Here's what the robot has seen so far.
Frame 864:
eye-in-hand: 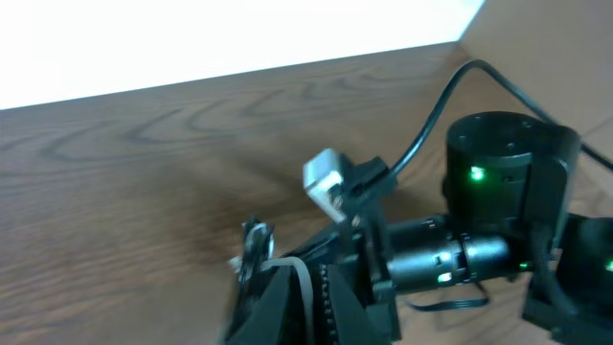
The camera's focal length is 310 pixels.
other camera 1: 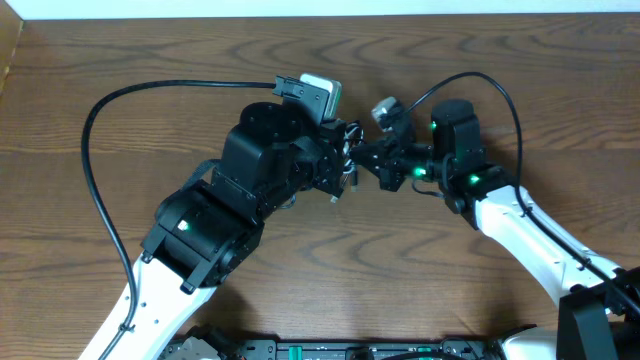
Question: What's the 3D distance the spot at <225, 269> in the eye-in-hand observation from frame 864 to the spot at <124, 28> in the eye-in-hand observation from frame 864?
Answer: 0.386 m

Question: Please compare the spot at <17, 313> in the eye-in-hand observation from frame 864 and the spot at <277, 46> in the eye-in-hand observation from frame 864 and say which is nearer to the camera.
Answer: The spot at <17, 313> in the eye-in-hand observation from frame 864

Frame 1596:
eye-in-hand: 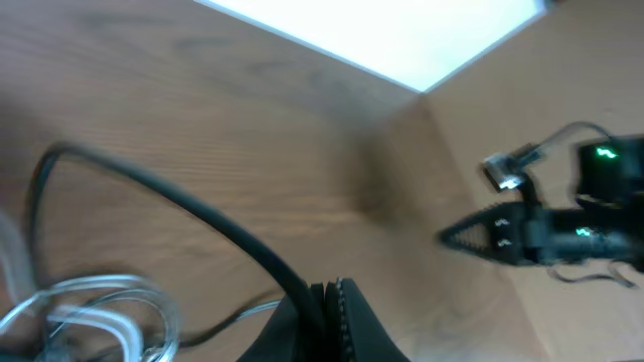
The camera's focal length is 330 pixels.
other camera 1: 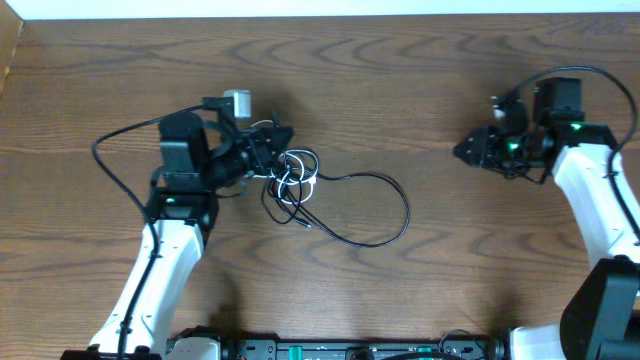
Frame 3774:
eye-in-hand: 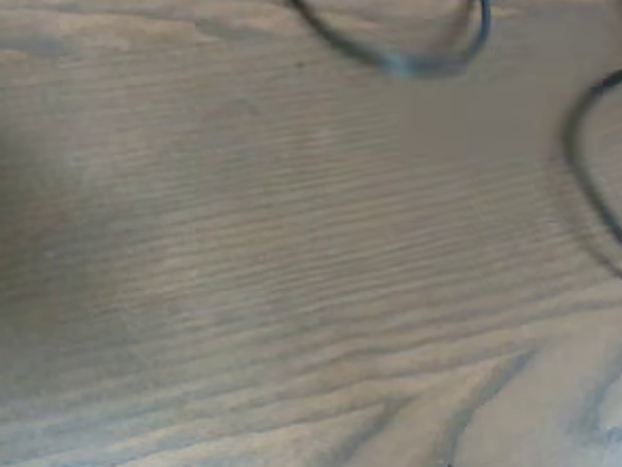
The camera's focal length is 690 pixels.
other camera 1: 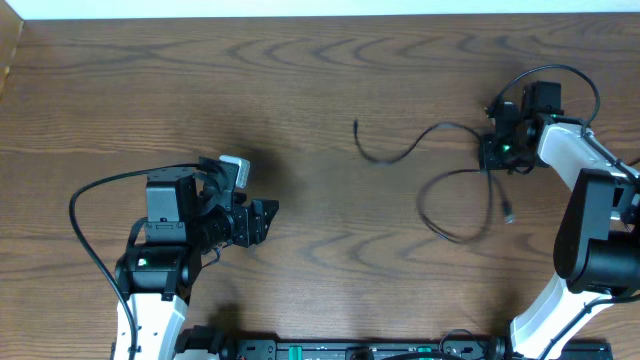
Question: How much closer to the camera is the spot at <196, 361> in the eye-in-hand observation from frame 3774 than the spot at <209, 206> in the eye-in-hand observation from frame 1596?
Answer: 0.050 m

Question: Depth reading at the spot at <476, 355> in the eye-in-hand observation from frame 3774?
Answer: 0.339 m

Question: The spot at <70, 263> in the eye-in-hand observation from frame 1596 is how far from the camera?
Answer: 0.225 m

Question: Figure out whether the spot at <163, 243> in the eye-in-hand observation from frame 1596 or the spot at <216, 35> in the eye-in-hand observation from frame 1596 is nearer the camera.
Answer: The spot at <163, 243> in the eye-in-hand observation from frame 1596

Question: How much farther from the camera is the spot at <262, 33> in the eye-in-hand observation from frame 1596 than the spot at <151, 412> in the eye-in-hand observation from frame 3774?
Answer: 0.267 m

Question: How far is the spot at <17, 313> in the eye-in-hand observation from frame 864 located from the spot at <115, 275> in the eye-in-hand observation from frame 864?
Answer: 0.098 m

